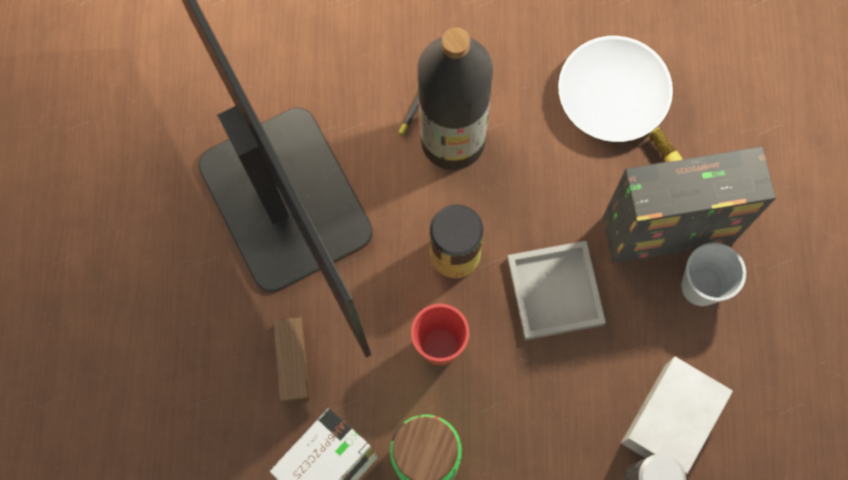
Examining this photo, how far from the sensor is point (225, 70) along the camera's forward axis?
3.769 ft

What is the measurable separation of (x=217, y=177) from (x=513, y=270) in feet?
1.357

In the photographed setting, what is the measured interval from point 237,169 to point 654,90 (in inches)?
22.54

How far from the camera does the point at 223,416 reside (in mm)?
1456

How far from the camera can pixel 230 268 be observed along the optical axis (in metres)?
1.507

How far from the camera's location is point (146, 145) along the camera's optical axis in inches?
61.18

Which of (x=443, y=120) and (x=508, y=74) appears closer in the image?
(x=443, y=120)

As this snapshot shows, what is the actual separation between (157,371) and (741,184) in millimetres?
762

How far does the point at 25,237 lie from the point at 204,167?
0.254 metres

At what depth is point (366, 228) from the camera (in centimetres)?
150.8

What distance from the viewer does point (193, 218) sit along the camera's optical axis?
5.006ft

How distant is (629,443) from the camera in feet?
4.613

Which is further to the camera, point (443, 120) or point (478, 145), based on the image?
point (478, 145)

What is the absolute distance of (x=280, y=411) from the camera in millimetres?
1456

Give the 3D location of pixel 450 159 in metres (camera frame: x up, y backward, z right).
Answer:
(0.105, -1.497, 0.035)

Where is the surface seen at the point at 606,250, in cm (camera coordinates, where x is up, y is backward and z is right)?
(-1.4, -150.6, 24.0)
